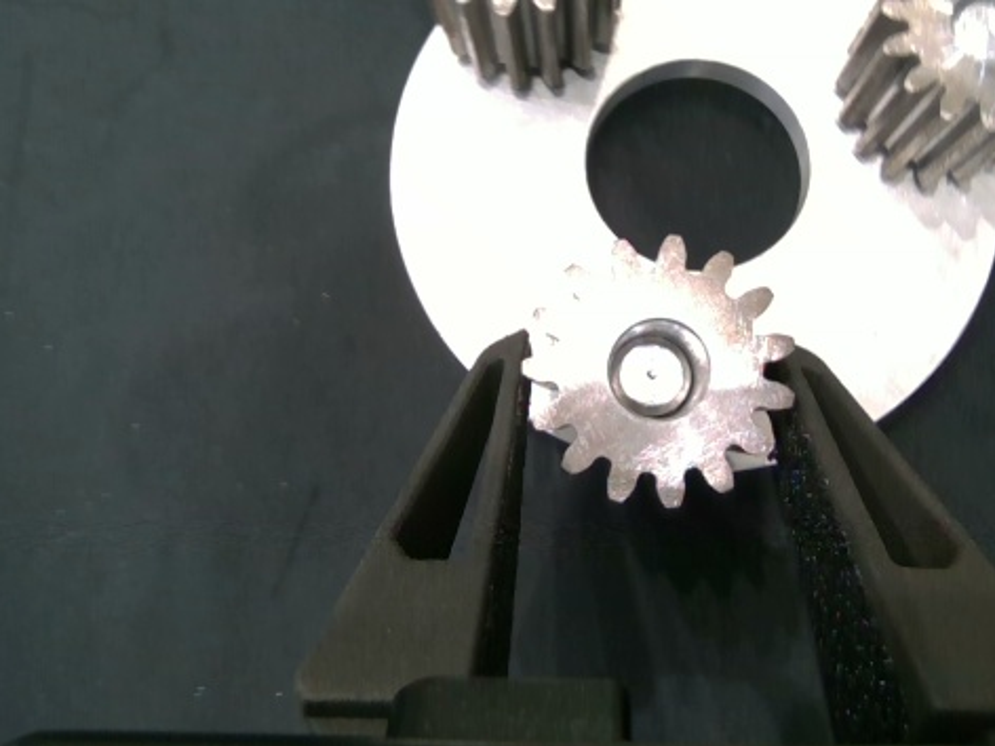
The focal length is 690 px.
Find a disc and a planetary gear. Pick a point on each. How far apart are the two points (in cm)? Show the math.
Disc: at (873, 272), depth ≈ 15.1 cm
Planetary gear: at (528, 38), depth ≈ 14.2 cm
Difference in the image plane ≈ 8.9 cm
Depth difference = 15.1 - 14.2 = 0.9 cm
Total distance = sqrt(difference in the image plane^2 + depth difference^2) = sqrt(8.9^2 + 0.9^2) = 8.9 cm
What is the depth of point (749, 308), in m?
0.108
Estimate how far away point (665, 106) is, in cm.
16.4
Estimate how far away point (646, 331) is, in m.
0.111
